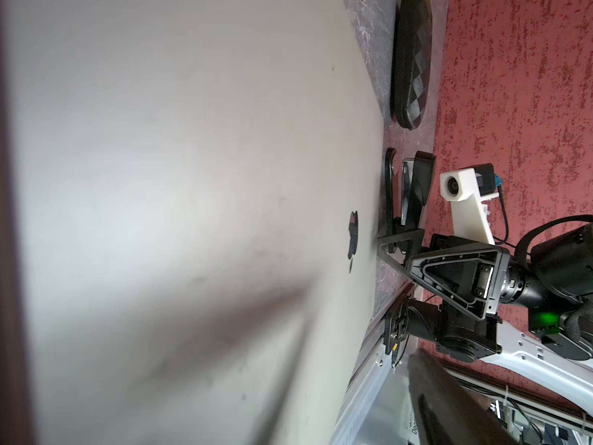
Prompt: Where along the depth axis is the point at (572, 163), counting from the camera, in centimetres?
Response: 53.9

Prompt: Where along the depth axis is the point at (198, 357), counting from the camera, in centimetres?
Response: 11.0

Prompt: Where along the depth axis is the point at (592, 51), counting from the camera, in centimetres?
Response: 51.0

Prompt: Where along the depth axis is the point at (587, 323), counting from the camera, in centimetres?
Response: 24.7

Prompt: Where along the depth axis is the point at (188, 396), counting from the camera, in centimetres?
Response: 7.1

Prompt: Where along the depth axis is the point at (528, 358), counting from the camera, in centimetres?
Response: 35.3

